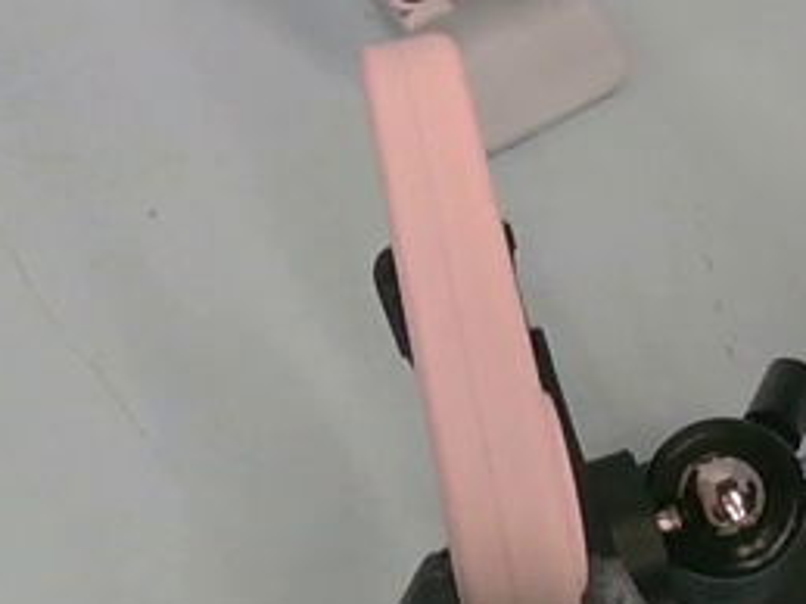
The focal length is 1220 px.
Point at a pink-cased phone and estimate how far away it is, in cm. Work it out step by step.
Location: (493, 421)
Edge pixels: (421, 395), (537, 371)
Size in the image = sqrt((537 - 421)^2 + (395 - 371)^2) = 118 px
Actual size ≈ 1.2 cm
Depth = focal length * actual size / size in the image = 1220 * 1.2 / 118 = 12.4 cm
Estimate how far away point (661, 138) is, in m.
0.419
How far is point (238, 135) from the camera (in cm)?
44.1
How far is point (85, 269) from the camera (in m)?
0.432
